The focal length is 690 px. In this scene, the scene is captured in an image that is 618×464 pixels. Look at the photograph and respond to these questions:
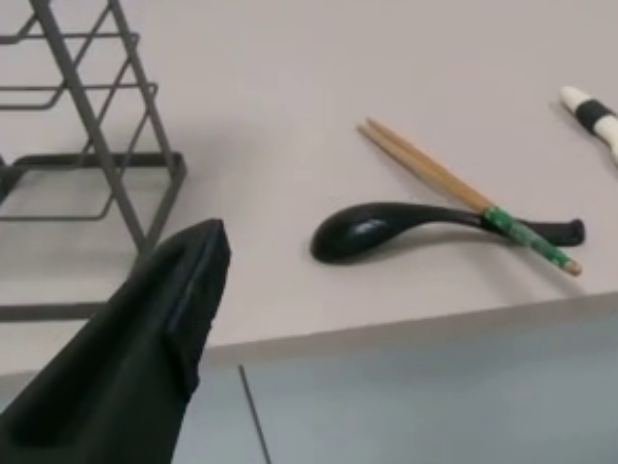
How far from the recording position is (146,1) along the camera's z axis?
2.619 feet

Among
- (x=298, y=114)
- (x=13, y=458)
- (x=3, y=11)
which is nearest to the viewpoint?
(x=13, y=458)

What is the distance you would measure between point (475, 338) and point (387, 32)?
1.245 ft

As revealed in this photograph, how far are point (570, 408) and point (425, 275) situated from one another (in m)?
0.16

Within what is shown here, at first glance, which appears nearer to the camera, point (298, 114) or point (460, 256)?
point (460, 256)

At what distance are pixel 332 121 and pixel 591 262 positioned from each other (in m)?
0.24

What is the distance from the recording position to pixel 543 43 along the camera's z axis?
2.074 ft

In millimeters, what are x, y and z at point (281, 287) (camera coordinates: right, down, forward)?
(-14, 32, 406)

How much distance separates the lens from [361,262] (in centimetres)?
41.4

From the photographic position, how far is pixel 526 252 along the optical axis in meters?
0.40

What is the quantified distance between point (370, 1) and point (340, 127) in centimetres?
26.4

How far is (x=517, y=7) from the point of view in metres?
0.71

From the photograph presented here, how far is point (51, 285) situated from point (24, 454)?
0.37 m

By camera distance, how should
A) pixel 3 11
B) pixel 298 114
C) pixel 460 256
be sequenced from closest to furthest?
pixel 460 256 → pixel 298 114 → pixel 3 11

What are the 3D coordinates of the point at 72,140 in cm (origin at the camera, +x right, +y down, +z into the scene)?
(-17.0, -6.6, 56.3)

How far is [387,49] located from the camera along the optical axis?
0.65 metres

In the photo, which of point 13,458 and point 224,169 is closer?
point 13,458

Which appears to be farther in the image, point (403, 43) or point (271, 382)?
point (403, 43)

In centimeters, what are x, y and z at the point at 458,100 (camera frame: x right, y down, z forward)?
(12.2, -10.7, 56.0)

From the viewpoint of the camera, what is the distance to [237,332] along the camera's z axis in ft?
1.25

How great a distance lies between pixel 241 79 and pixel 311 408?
0.31 m

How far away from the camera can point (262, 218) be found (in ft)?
1.51

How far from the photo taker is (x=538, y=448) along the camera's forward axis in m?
0.48
